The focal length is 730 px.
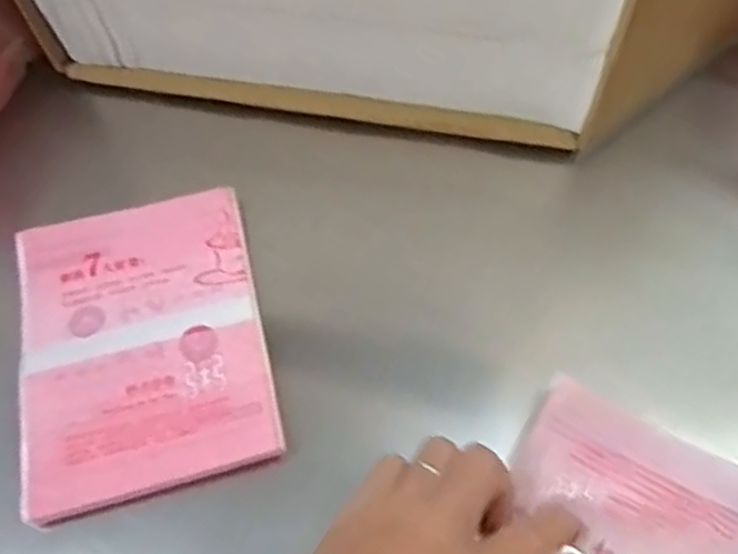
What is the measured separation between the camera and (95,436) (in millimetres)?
369

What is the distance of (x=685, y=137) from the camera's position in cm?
46.8

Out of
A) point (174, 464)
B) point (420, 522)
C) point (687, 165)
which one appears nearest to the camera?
point (420, 522)

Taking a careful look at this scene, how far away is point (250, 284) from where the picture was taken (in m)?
0.41

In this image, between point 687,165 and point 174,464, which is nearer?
point 174,464

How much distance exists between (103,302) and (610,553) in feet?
0.94

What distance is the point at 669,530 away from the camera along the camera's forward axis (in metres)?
0.34

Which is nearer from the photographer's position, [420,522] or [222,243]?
[420,522]

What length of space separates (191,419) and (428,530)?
0.13 meters

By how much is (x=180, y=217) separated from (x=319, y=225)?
26.0 cm

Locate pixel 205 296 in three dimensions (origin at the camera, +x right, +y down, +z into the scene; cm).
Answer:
(-9.0, 1.0, 40.4)

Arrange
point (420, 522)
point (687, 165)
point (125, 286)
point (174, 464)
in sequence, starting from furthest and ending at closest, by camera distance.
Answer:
point (687, 165) → point (125, 286) → point (174, 464) → point (420, 522)

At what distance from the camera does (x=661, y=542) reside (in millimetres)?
343

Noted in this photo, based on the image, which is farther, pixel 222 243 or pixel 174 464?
pixel 222 243

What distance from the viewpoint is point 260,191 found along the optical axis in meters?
0.65

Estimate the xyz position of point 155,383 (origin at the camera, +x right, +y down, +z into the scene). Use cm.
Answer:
(-10.9, 5.3, 37.8)

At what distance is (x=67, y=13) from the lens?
46.0 centimetres

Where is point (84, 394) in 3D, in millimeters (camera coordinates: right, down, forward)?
(-144, 58, 375)

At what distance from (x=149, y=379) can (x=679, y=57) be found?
362 mm

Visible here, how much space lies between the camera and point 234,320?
15.38 inches

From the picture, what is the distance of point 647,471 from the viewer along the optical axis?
1.176ft

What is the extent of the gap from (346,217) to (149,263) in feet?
0.89

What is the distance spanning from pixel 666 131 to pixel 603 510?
0.828 ft
